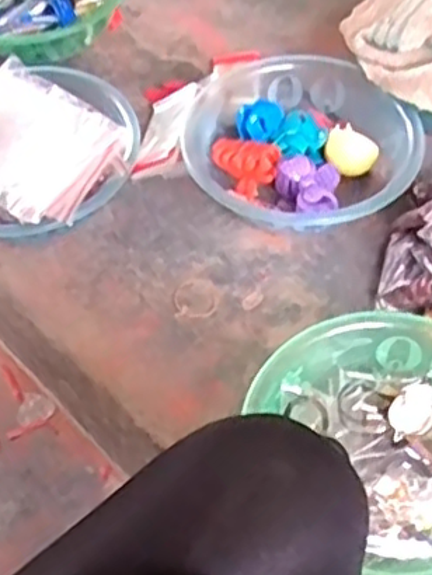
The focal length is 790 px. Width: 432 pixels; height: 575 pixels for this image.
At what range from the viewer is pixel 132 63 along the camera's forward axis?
3.246ft

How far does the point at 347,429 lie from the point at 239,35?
0.590 meters

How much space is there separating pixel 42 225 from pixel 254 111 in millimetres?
256

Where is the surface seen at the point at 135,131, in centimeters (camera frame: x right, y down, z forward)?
(-8.4, -15.9, 83.1)

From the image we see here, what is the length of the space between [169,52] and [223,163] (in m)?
0.220

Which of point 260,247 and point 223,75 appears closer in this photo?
point 260,247

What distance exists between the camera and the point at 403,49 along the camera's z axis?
32.82 inches

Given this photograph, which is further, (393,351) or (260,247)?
(260,247)

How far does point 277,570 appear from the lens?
1.240 feet

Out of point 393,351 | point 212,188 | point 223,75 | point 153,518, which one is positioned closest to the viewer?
point 153,518

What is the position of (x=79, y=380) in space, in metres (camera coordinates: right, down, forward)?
(-0.135, 0.092, 0.765)

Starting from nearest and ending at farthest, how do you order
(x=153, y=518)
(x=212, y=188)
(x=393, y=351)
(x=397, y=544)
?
(x=153, y=518)
(x=397, y=544)
(x=393, y=351)
(x=212, y=188)

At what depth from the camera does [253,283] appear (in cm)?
79.3

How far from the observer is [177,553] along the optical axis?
37.8 cm

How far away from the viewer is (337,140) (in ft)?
2.749

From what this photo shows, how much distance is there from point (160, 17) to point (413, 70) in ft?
1.210

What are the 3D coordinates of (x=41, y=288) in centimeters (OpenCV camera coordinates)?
(-17.8, 0.1, 80.0)

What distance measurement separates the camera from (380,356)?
0.694 m

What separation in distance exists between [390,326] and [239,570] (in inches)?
13.72

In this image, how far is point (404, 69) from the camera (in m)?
0.837

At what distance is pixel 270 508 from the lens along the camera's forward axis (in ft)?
1.254

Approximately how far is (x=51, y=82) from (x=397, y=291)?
0.409 metres
